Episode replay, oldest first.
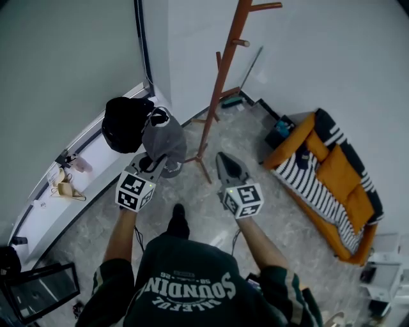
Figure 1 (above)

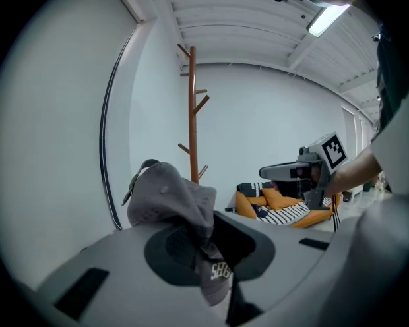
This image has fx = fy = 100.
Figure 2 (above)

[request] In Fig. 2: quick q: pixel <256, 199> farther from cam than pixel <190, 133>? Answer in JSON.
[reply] {"estimate": true}
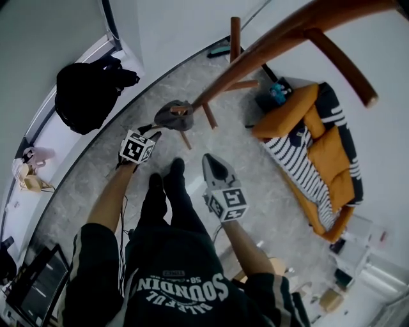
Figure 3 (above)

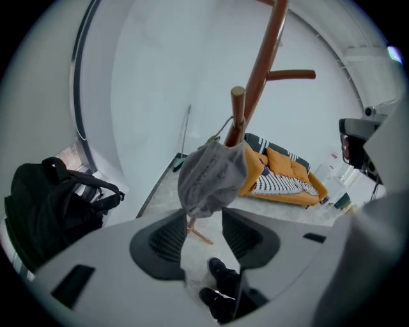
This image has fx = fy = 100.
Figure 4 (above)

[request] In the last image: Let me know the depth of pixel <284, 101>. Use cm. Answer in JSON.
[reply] {"estimate_cm": 89}
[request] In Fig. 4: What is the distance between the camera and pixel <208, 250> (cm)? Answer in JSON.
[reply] {"estimate_cm": 59}
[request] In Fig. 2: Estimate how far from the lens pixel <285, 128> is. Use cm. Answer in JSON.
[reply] {"estimate_cm": 132}
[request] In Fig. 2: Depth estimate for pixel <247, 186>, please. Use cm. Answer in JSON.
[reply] {"estimate_cm": 140}
